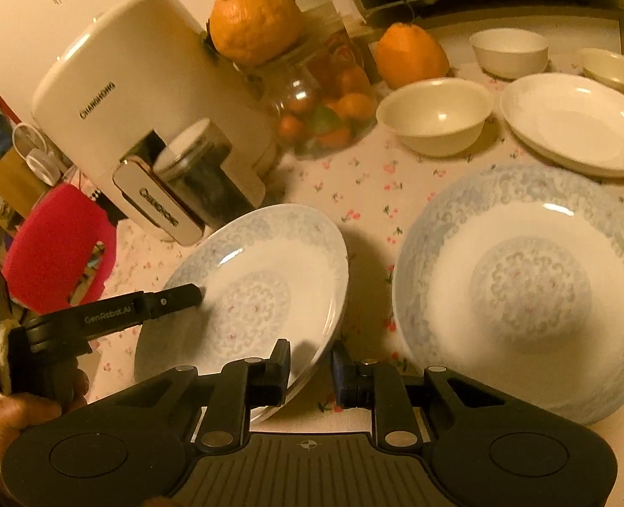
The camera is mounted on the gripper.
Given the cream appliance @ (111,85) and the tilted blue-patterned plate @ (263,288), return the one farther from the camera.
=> cream appliance
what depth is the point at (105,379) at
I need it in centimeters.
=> 31.8
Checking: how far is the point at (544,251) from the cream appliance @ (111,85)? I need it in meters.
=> 0.410
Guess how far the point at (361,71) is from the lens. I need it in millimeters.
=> 344
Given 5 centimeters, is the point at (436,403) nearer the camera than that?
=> no
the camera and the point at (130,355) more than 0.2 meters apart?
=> yes
